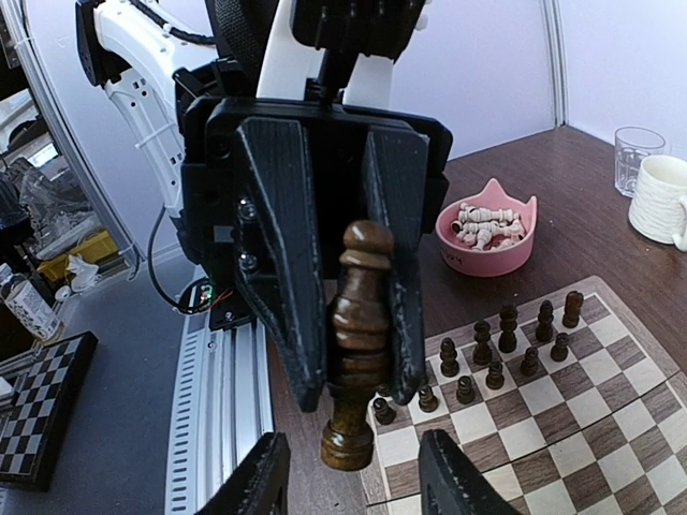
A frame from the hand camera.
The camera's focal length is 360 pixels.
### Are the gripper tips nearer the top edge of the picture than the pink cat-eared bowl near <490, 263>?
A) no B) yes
A

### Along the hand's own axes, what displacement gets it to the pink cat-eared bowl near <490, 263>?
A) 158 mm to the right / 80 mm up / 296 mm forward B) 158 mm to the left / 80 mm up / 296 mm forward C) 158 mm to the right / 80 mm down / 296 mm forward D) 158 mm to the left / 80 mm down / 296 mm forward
C

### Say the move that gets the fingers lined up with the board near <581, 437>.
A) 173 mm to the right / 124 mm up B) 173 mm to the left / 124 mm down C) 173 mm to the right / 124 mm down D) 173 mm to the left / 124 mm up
C

